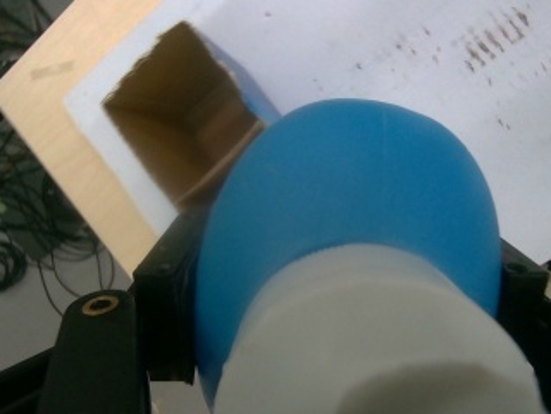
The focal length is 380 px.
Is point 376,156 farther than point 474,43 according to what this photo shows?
No

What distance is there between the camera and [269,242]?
7.7cm

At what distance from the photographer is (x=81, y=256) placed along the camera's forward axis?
4.396 feet

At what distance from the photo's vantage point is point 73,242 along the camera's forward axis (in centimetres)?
133.1

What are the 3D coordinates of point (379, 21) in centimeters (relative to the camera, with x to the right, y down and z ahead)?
(11.4, -20.2, 40.3)

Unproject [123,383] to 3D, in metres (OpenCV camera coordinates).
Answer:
(-0.023, 0.027, 0.057)

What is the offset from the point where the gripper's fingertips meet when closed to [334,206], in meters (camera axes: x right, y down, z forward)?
(0.000, -0.008, -0.037)

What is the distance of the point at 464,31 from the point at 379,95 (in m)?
0.107

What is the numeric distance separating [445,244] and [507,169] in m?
0.404

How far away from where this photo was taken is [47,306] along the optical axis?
1.417m

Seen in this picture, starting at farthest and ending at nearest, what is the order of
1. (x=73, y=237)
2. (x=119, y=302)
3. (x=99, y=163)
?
(x=73, y=237) > (x=99, y=163) > (x=119, y=302)

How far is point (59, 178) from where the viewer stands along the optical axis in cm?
53.5

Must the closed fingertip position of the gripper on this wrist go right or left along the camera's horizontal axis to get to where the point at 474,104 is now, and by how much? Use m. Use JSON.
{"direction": "right", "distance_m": 0.205}

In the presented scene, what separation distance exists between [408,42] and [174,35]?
254 mm

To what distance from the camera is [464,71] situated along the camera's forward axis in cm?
39.7

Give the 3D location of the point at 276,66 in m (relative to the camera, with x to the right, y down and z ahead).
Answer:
(0.001, -0.162, 0.432)

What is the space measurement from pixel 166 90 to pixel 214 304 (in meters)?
0.325

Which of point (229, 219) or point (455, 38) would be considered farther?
point (455, 38)

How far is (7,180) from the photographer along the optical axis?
4.299ft

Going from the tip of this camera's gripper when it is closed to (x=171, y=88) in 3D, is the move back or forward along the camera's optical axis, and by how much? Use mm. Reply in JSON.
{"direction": "forward", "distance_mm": 254}

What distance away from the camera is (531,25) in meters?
0.378

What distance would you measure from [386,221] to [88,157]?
527mm

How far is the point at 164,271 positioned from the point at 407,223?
2.01 inches

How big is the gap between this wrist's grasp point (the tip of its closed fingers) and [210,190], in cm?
23.5

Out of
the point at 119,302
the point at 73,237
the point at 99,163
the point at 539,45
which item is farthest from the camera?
the point at 73,237

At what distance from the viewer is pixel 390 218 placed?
75mm
